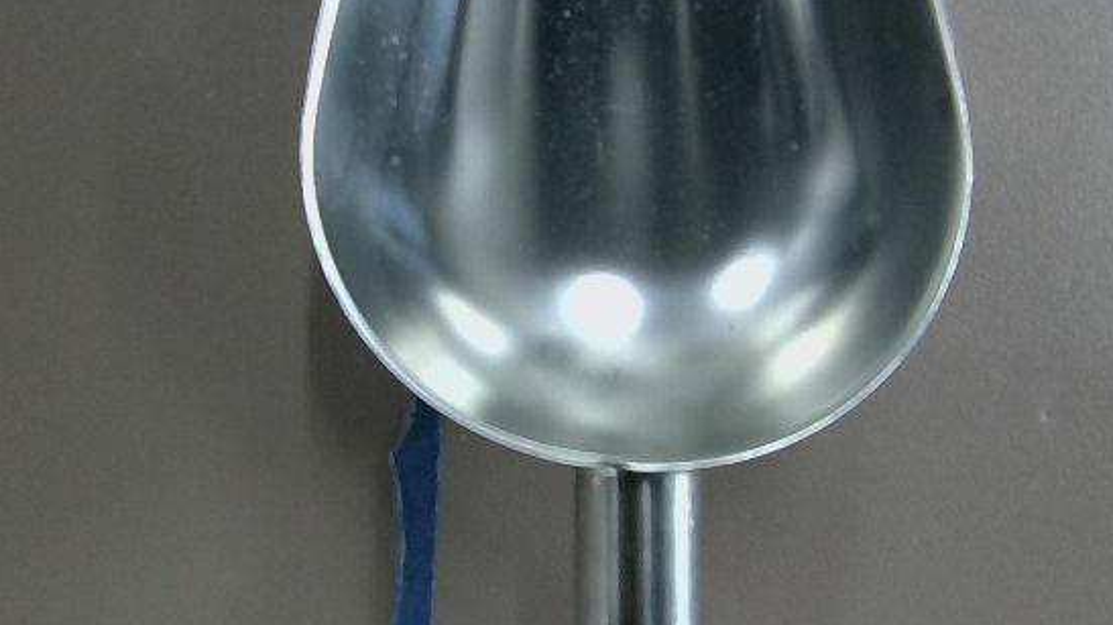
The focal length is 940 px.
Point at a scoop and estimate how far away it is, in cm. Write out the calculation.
Position in the image: (639, 151)
Endpoints: (326, 272), (949, 272)
Apparent size = 949 - 326 = 623 px
Actual size ~ 9.4 cm
Distance from the camera = focal length * actual size / apparent size = 940 * 9.4 / 623 = 14.2 cm
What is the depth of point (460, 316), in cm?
14.1
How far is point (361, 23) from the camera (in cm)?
14.7
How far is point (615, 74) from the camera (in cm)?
15.8
